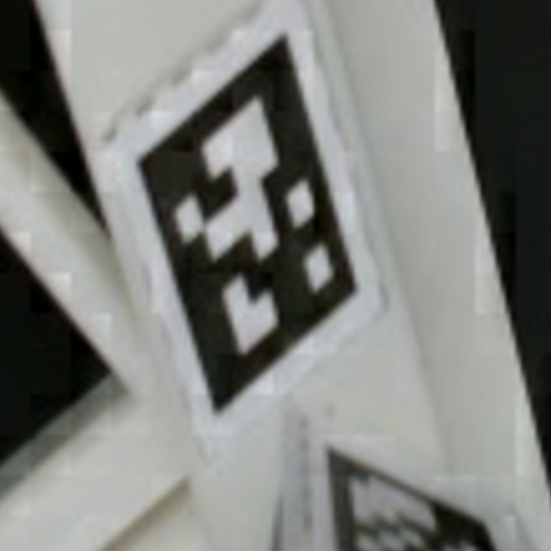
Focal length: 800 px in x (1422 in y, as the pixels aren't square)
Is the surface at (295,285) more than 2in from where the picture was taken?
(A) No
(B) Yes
B
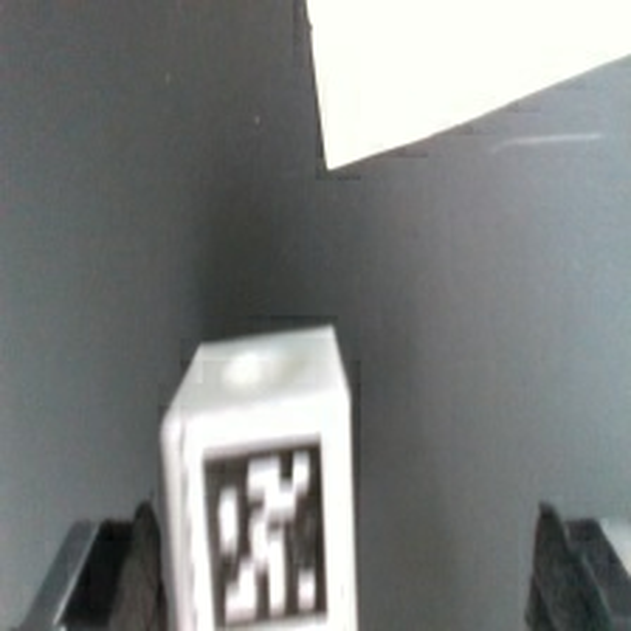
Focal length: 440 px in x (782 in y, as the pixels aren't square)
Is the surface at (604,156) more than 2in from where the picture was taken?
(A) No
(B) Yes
B
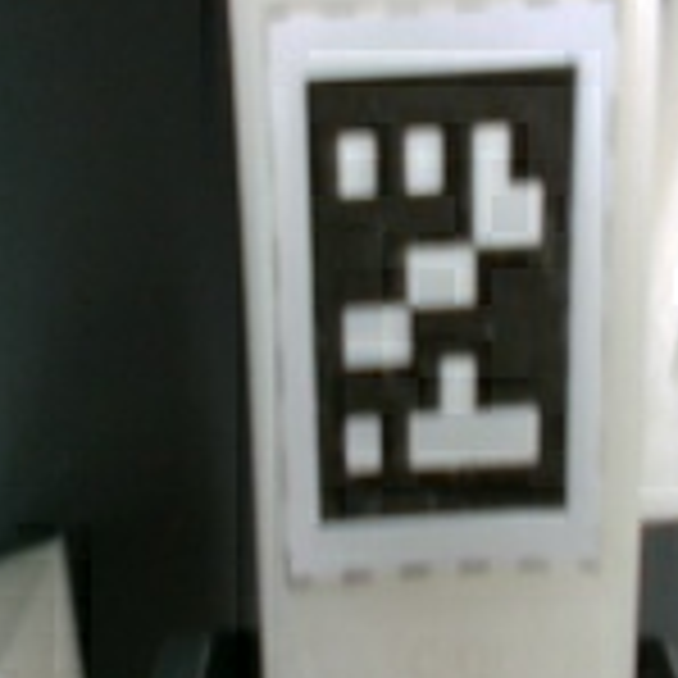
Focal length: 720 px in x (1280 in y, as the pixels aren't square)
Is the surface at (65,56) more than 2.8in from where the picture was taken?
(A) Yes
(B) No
A
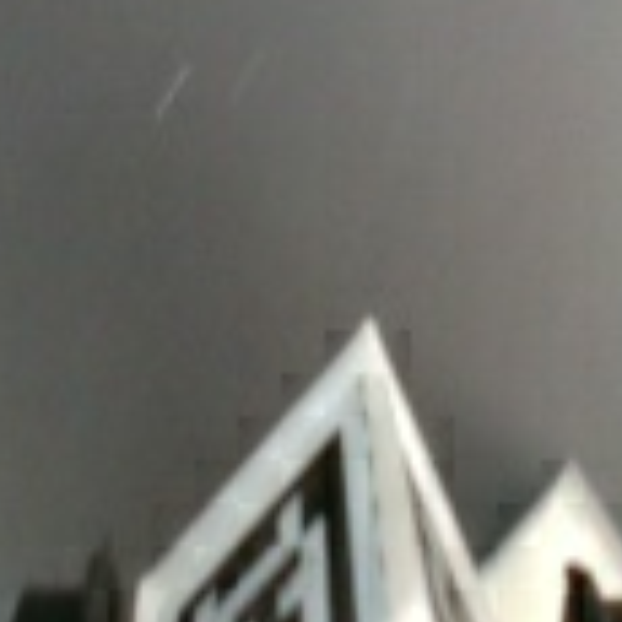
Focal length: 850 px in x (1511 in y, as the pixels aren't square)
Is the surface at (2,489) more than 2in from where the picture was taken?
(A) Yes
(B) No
A
